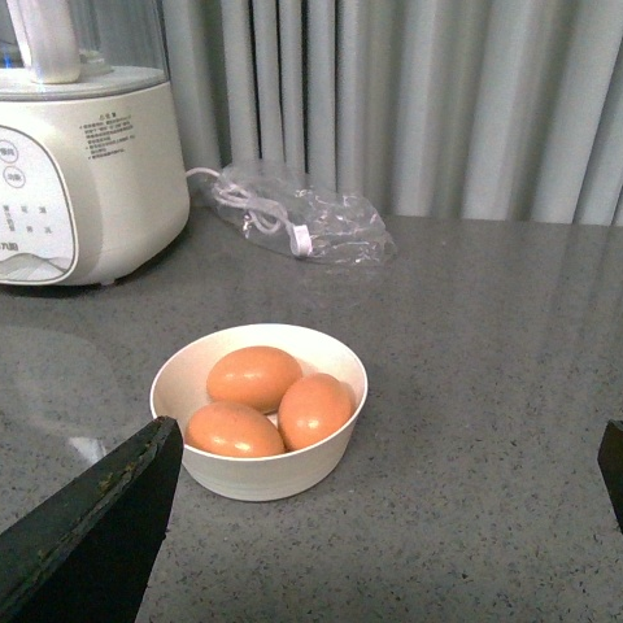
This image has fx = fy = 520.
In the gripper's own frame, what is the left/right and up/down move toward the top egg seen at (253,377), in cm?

left: 5.9 and down: 11.3

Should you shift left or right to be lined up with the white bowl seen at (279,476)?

left

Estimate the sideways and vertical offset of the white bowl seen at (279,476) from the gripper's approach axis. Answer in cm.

left: 3.8 and down: 12.4

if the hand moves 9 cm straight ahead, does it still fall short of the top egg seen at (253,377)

yes

